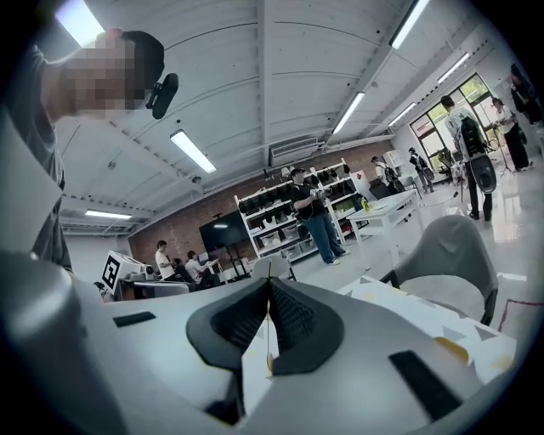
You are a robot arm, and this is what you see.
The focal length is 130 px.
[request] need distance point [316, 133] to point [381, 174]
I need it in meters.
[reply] ~2.09 m
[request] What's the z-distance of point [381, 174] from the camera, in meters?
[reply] The depth is 2.78 m.
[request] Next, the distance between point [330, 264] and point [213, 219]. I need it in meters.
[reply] Roughly 3.13 m.
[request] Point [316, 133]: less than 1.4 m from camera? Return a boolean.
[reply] false
